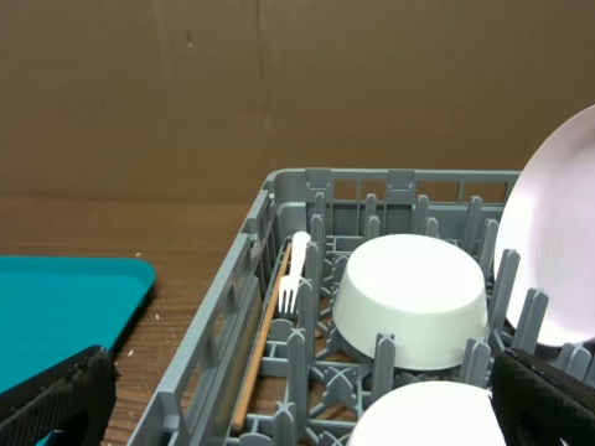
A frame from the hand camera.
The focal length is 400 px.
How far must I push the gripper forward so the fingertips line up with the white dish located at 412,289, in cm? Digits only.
16
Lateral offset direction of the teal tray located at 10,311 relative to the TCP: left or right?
left
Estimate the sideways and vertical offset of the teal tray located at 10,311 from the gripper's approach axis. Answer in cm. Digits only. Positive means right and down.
-30, 18
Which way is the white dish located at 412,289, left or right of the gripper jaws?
right
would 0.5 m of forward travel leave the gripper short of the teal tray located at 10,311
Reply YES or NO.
NO
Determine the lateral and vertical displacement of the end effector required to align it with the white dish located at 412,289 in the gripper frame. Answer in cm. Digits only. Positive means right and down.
7, 8
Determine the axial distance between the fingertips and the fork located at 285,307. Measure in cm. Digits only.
22
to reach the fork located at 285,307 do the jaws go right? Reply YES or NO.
NO
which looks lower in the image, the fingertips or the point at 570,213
the fingertips
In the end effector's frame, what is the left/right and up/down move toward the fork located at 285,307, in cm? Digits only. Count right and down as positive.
-2, 15
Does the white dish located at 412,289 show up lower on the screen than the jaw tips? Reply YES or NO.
NO
